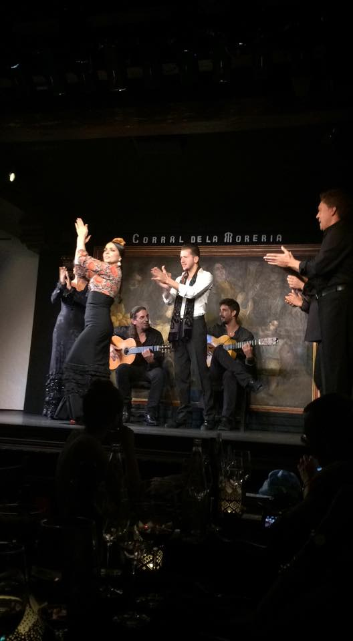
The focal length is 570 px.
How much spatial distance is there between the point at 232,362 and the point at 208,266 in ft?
5.62

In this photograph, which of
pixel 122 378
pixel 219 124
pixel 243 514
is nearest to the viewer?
pixel 243 514

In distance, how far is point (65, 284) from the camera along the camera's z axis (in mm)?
7062

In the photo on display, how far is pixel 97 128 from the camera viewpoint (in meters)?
4.23

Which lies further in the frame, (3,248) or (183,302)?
(3,248)

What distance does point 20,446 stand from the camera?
447 centimetres

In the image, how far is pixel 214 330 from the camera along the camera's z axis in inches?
286

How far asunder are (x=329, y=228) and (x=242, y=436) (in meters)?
2.00

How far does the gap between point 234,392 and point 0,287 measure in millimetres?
4483

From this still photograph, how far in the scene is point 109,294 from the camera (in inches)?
207

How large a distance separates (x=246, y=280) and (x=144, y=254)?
59.6 inches

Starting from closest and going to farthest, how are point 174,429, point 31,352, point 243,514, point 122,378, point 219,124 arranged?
point 243,514 < point 219,124 < point 174,429 < point 122,378 < point 31,352

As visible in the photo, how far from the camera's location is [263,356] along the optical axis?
24.8ft

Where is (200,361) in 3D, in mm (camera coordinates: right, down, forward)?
(250, 433, 6023)

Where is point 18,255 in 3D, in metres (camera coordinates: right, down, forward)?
(-2.52, -1.04, 9.12)

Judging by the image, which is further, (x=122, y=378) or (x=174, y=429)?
(x=122, y=378)

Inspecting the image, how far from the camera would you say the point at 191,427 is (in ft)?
23.1

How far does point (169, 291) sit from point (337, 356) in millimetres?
3658

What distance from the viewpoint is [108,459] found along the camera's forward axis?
4.60 ft

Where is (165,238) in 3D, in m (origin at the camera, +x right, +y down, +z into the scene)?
(-0.16, -1.16, 8.09)

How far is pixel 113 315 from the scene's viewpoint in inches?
319

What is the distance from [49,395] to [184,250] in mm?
2437

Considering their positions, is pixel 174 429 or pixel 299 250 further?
pixel 299 250
